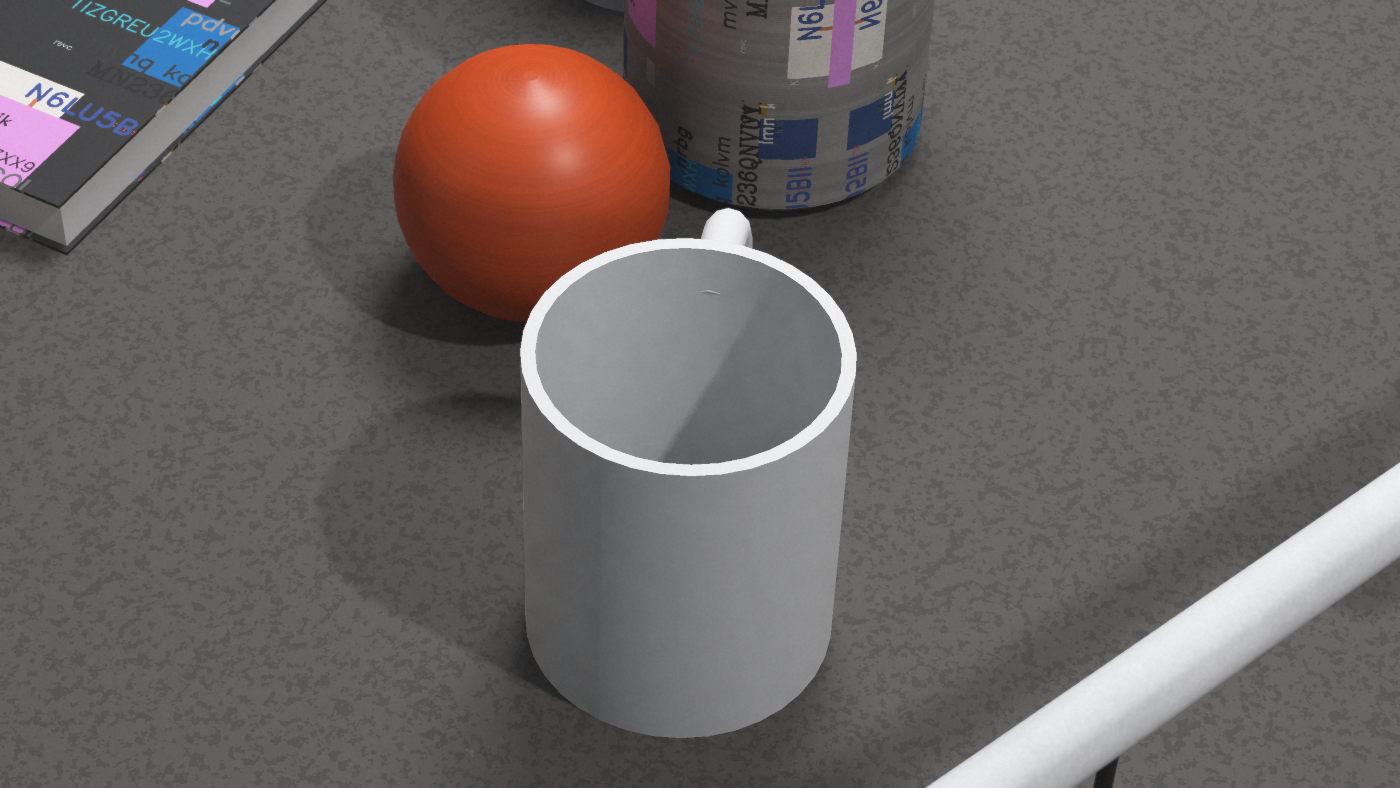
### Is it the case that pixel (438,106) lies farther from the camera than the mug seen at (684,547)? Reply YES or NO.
YES

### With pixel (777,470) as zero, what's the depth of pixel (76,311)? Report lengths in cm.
14.0

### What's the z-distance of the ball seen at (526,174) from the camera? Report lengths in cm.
68.3

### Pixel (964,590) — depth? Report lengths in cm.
67.4

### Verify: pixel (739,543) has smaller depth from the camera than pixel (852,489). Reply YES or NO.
YES

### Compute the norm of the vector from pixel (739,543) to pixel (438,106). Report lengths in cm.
15.3

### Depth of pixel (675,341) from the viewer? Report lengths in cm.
64.8

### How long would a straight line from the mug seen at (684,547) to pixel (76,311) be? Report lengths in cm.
20.5

